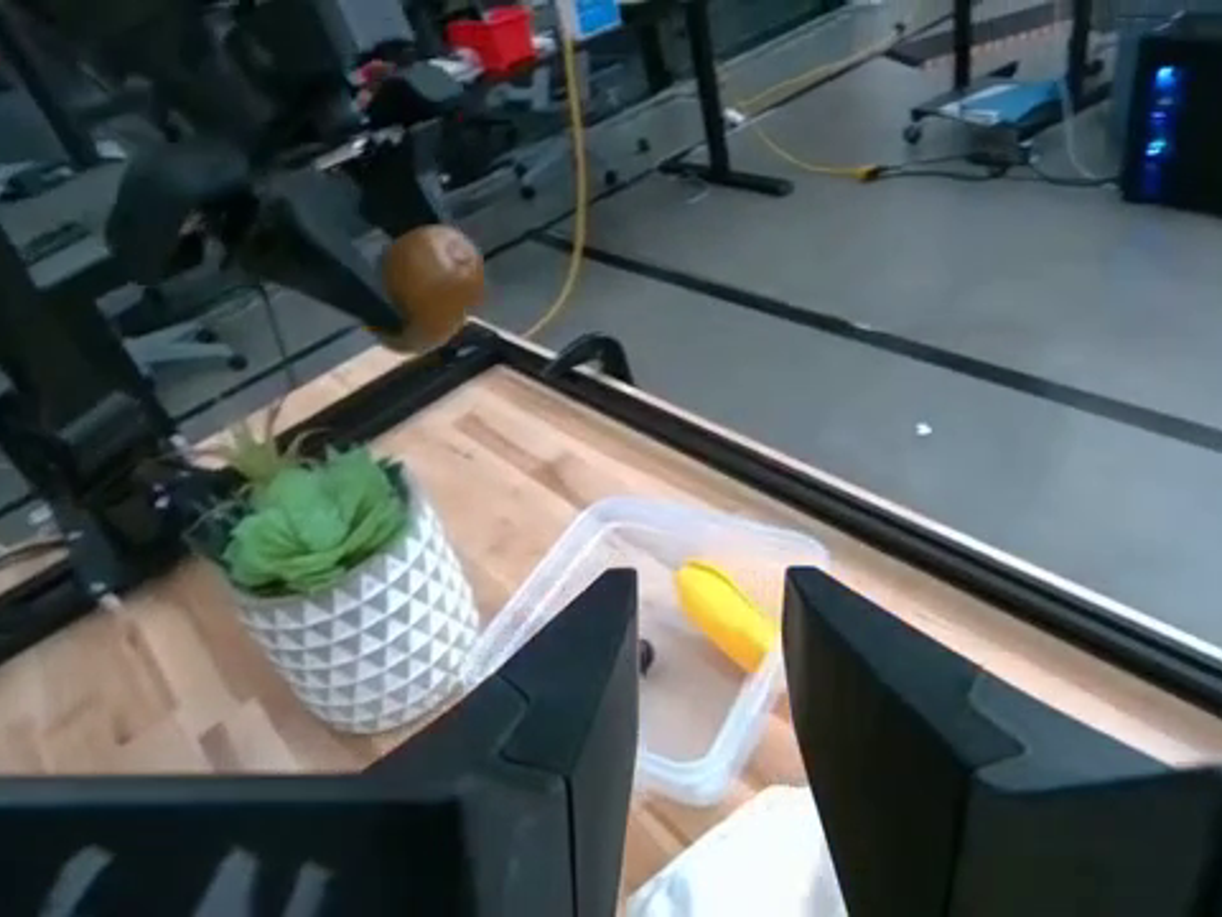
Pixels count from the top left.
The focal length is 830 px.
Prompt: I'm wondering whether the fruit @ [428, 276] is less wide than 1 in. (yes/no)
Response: no

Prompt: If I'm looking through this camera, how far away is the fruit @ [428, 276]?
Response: 16 in

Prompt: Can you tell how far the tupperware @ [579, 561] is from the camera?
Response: 21 in

